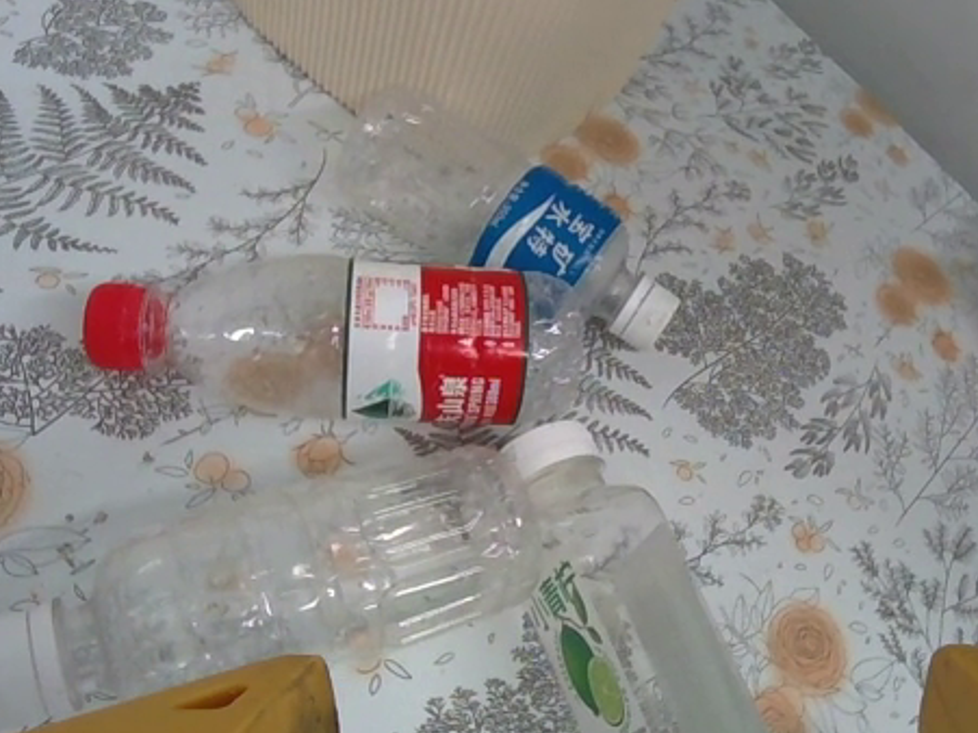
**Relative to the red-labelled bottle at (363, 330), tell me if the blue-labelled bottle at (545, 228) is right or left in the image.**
Right

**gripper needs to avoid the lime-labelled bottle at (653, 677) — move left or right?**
Left

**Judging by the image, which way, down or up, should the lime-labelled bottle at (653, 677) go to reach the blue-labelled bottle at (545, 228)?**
Up

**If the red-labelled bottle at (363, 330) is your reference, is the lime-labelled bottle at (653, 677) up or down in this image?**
Down

